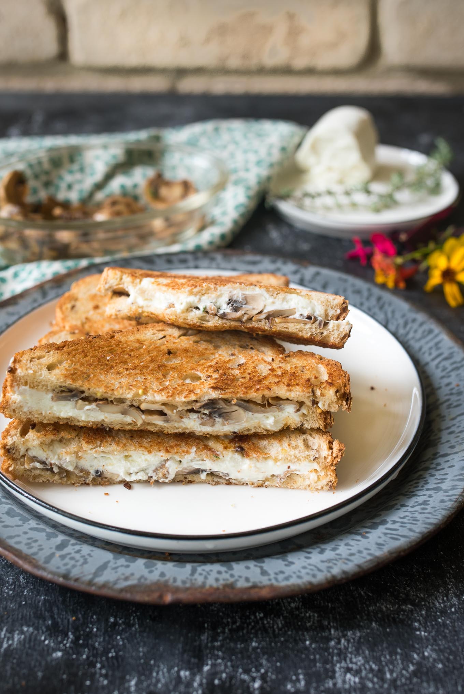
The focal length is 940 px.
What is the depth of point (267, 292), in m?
0.435
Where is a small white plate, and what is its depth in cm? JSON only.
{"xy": [367, 218], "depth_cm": 59.7}
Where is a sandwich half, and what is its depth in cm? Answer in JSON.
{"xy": [228, 307], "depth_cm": 43.5}
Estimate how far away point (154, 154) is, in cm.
65.7
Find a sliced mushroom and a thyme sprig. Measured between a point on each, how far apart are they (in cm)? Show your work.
Sliced mushroom: pixel (166, 191), depth ≈ 62.7 cm
Thyme sprig: pixel (384, 198), depth ≈ 61.1 cm
Difference in the image plane ≈ 14.3 cm
Depth difference = 62.7 − 61.1 = 1.6 cm
Straight-line distance = √(difference in the image plane² + depth difference²) = √(14.3² + 1.6²) = 14.4 cm
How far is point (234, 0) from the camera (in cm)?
79.9
